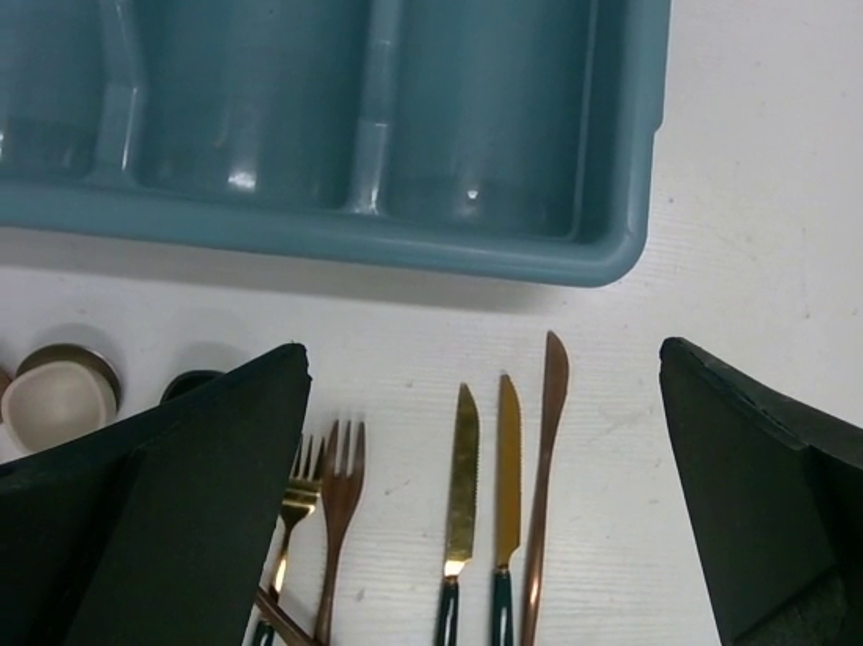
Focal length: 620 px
Query: In the photo, does the gold fork near (302, 496) need to be moved right or left to come in line with the stationary gripper?
Result: right
Query: Gripper fingertips to the copper fork near (342, 474), straight line: more than 18 cm?
Result: yep
Query: Determine whether a 3 cm forward translation of the gripper moves the fingertips beyond the point level with the gold fork near (302, 496).
Result: nope
